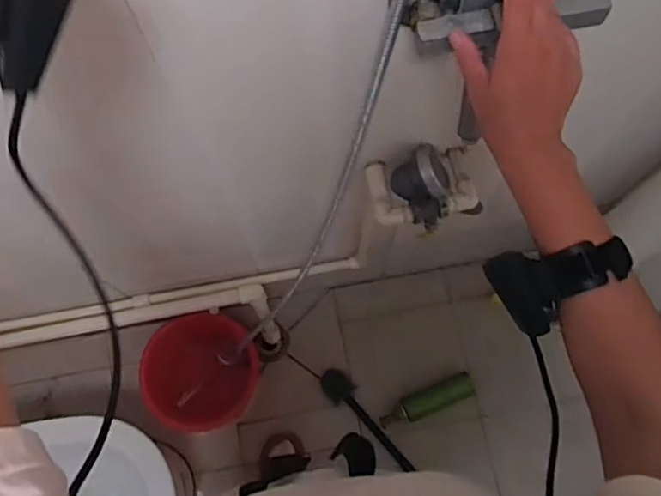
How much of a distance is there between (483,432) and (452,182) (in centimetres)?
88.2

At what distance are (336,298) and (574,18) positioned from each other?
111.3 cm

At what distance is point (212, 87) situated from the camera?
0.660 metres

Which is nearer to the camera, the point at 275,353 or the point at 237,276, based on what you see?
the point at 237,276

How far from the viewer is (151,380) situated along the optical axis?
4.496ft

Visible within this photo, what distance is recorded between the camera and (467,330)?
153.4 cm

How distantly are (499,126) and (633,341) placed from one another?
0.647 feet

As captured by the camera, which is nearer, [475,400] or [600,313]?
[600,313]

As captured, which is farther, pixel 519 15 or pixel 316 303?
pixel 316 303

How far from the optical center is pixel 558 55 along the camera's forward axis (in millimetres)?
470

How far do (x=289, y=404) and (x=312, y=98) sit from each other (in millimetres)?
1000

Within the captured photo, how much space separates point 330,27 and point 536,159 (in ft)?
0.816

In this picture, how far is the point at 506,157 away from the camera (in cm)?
50.2

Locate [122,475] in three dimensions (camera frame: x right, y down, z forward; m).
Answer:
(-0.369, 0.404, 1.080)

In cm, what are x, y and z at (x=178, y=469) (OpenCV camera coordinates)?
(-35.3, 51.4, 141.4)

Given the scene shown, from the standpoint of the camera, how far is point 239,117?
2.412 ft

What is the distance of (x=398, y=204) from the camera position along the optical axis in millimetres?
912

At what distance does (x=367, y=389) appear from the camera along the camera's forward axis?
159.4cm

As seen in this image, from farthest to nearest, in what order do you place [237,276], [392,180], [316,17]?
1. [237,276]
2. [392,180]
3. [316,17]

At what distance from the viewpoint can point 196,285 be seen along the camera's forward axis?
4.388 feet

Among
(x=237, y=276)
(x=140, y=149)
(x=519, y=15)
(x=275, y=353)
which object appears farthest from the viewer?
(x=275, y=353)

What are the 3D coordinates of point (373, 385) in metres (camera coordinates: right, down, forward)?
(0.113, 0.360, 1.592)

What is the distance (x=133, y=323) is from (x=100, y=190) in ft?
1.722
